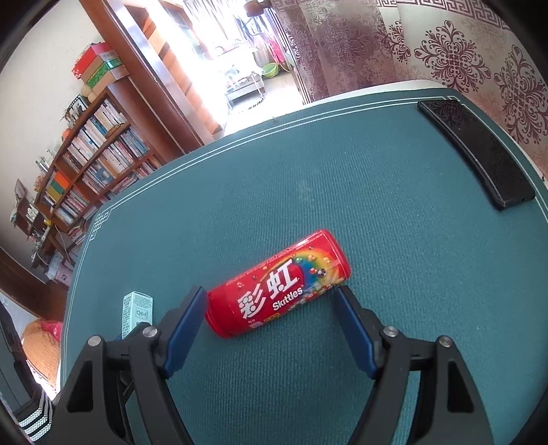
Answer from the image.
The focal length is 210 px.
point (x=419, y=290) distance from viewpoint (cm) = 10.3
distance camera to point (x=319, y=92) (cm) = 36.3
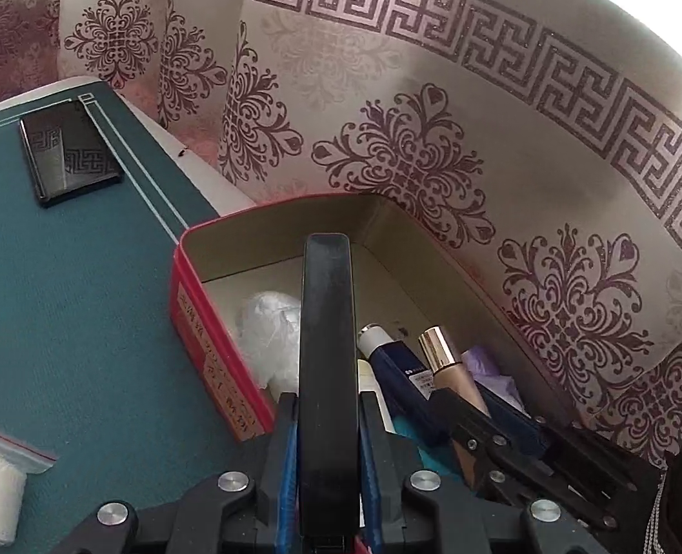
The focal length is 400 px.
the green table at (x=6, y=273) distance from viewpoint (cm) = 20.2
distance camera to point (x=277, y=342) (cm) = 20.4
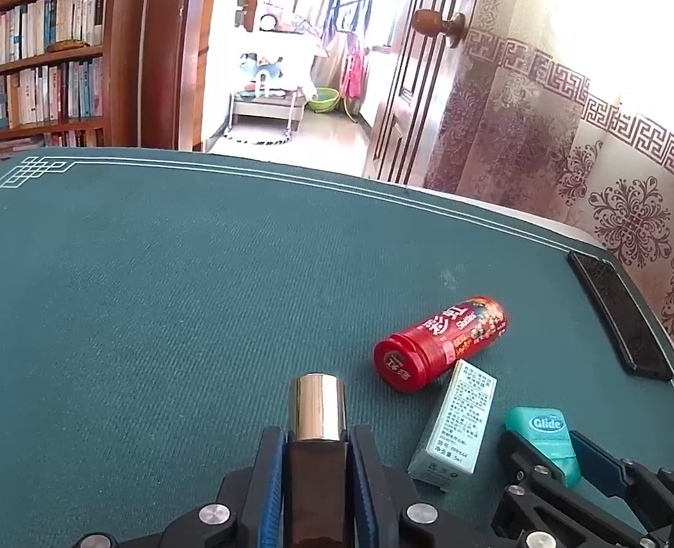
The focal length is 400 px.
the small gold-capped bottle at (x=317, y=474) distance from viewpoint (cm) = 9.6
distance camera to the green mat at (x=94, y=325) (cm) = 19.5
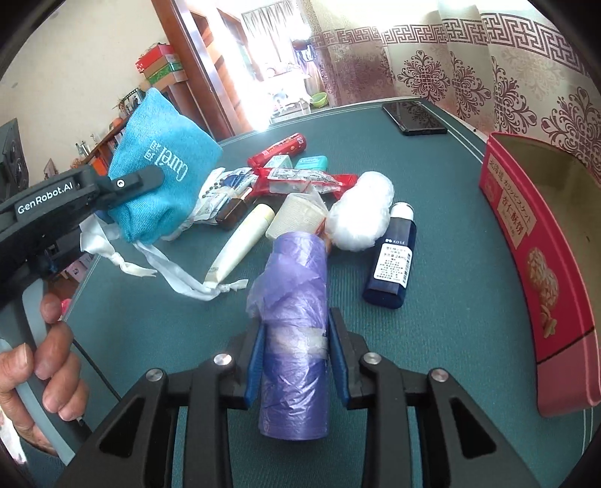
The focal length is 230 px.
the black phone at (x=415, y=118) distance from viewpoint (cm) = 30.2
distance camera to the cream tube at (x=243, y=240) (cm) = 20.7
